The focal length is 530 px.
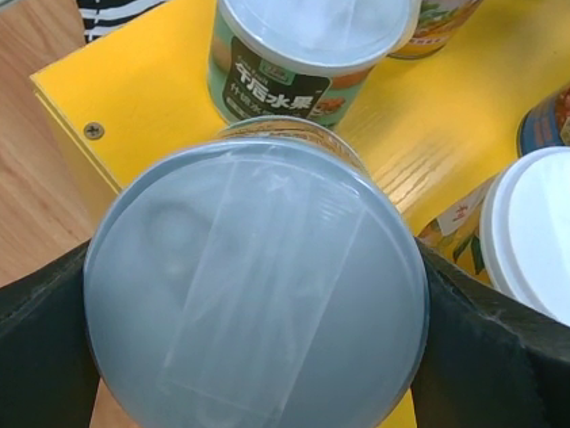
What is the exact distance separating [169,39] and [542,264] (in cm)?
17.5

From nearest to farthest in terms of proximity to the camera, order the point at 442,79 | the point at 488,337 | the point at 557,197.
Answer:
1. the point at 488,337
2. the point at 557,197
3. the point at 442,79

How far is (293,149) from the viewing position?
10.3 centimetres

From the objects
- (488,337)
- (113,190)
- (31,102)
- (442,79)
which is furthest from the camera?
(31,102)

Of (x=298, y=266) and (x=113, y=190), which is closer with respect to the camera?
(x=298, y=266)

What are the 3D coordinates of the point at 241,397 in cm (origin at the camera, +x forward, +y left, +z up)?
(10.6, 0.9, -3.6)

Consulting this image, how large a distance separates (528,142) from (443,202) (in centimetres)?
5.2

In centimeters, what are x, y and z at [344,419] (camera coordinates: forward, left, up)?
(10.8, -1.2, -4.1)

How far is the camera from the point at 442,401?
0.101 m

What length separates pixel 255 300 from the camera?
103 millimetres

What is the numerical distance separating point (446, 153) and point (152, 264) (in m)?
0.176

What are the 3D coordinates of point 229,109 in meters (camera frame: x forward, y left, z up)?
(0.212, 0.023, 0.043)

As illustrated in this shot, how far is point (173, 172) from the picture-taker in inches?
4.09

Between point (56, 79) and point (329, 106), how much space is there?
0.115 metres

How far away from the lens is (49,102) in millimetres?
214

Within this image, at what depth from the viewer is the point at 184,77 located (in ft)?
0.746

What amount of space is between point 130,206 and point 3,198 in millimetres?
500

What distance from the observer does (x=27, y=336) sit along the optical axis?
95mm

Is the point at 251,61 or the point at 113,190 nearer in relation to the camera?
the point at 251,61

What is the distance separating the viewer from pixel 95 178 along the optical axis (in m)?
0.235

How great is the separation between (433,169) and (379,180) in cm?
2.8

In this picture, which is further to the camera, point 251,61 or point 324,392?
point 251,61

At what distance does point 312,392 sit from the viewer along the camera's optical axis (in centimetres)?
10.6
